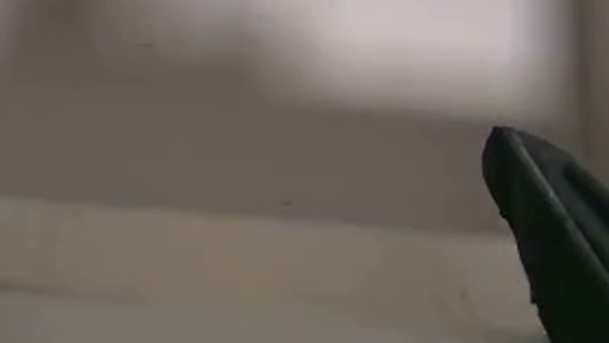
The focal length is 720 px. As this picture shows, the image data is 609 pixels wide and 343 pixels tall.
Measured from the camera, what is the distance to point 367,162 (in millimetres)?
308

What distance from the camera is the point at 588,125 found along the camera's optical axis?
0.324 m

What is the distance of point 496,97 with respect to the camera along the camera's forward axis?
0.329 metres

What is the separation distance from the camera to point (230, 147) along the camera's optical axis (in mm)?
294

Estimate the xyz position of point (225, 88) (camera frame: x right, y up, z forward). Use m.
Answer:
(-0.034, 0.035, 0.303)

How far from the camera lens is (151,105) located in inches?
11.49

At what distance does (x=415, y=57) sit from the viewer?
0.325 metres

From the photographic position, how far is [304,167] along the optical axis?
301 millimetres

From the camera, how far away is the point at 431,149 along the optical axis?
12.39 inches

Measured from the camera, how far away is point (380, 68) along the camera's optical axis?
1.052 feet
